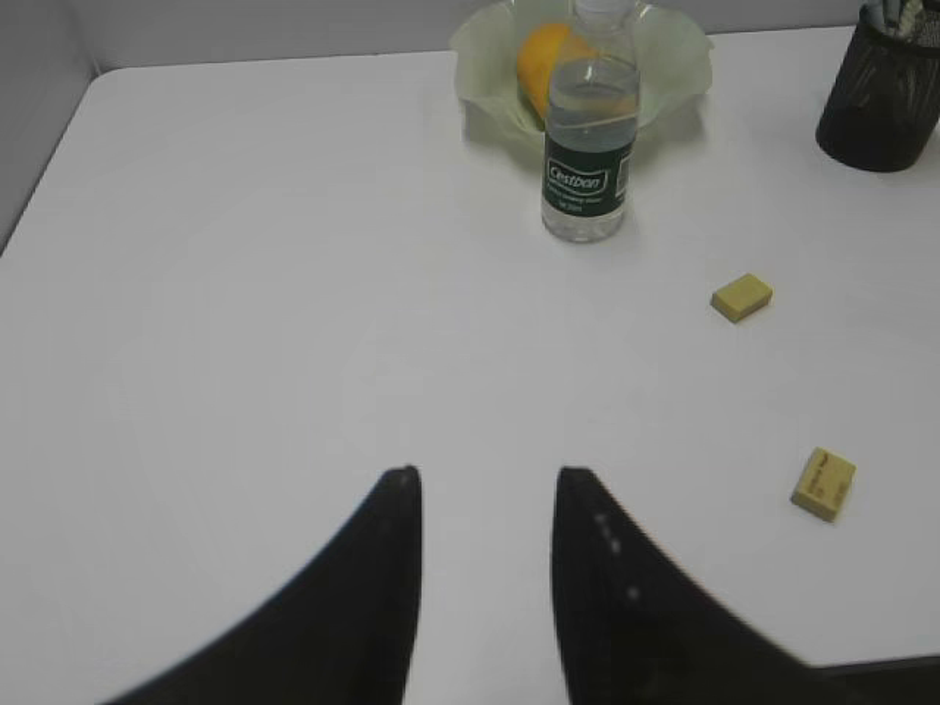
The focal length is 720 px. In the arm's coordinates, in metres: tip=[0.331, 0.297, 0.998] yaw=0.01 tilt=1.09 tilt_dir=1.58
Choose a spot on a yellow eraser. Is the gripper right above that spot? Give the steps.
Yellow eraser: pixel (824, 485)
Spot straight below the gripper: below the image
Gap right in the image ≈ 0.175 m
Gap up in the image ≈ 0.127 m
Image right, in the arm's axes = (cos(yaw), sin(yaw)) = (cos(0.01), sin(0.01)) = (1.000, 0.010)
Image up, in the arm's axes = (-sin(yaw), cos(yaw)) = (-0.010, 1.000)
Move = gap right * image right + gap up * image up = 0.175 * (1.000, 0.010) + 0.127 * (-0.010, 1.000) = (0.174, 0.129) m
Goal = tip + move = (0.331, 0.297) + (0.174, 0.129) = (0.505, 0.426) m
Length of the move = sqrt(0.174^2 + 0.129^2) = 0.217 m
Lined up (within 0.02 m)? 0.217 >= 0.02, so no
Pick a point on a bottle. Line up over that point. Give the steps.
Bottle: pixel (595, 77)
Spot straight below the gripper: below the image
Gap right in the image ≈ 0.068 m
Gap up in the image ≈ 0.334 m
Image right, in the arm's axes = (cos(yaw), sin(yaw)) = (cos(0.01), sin(0.01)) = (1.000, 0.010)
Image up, in the arm's axes = (-sin(yaw), cos(yaw)) = (-0.010, 1.000)
Move = gap right * image right + gap up * image up = 0.068 * (1.000, 0.010) + 0.334 * (-0.010, 1.000) = (0.065, 0.335) m
Goal = tip + move = (0.331, 0.297) + (0.065, 0.335) = (0.396, 0.632) m
Length of the move = sqrt(0.065^2 + 0.335^2) = 0.341 m
Lined up before moving (within 0.02 m)? 0.341 >= 0.02, so no
